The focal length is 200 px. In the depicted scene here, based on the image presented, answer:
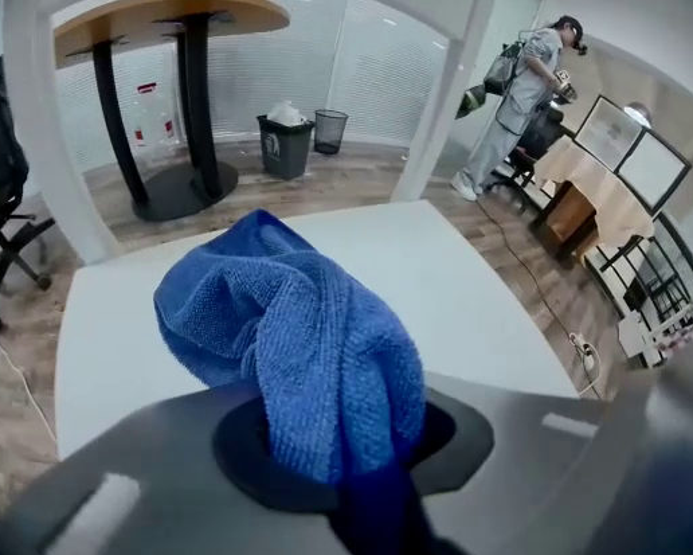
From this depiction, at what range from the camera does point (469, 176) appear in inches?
50.02

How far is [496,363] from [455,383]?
0.045m

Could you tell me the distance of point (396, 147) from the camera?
5.528ft

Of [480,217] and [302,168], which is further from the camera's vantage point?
[480,217]

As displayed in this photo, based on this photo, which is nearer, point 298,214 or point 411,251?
point 411,251

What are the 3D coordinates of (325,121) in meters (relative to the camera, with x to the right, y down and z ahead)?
(-0.140, -1.014, 1.112)

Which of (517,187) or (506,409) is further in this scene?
(517,187)

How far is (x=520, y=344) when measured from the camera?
147mm

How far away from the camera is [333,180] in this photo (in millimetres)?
1064

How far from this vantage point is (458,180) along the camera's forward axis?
4.391 ft

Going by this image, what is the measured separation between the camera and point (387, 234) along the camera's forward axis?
0.636 feet

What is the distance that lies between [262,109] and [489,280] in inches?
64.66

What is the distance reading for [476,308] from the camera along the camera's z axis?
162 millimetres

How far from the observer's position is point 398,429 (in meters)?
0.068

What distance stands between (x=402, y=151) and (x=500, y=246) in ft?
4.055

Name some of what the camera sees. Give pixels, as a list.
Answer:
- cloth [297, 342]
- person [532, 86]

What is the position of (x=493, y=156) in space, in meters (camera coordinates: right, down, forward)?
(1.013, -0.822, 1.072)

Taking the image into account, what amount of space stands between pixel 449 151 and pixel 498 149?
1.190 m
